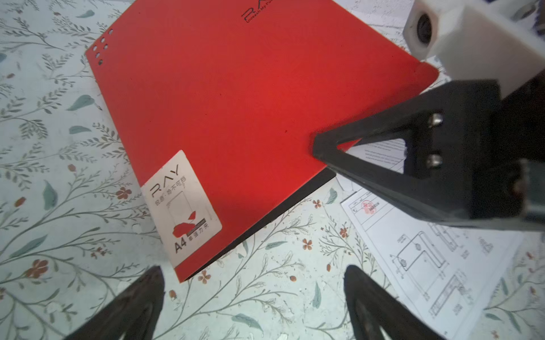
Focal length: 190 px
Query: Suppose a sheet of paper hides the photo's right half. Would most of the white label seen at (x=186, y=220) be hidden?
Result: no
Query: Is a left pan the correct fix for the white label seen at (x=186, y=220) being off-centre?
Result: yes
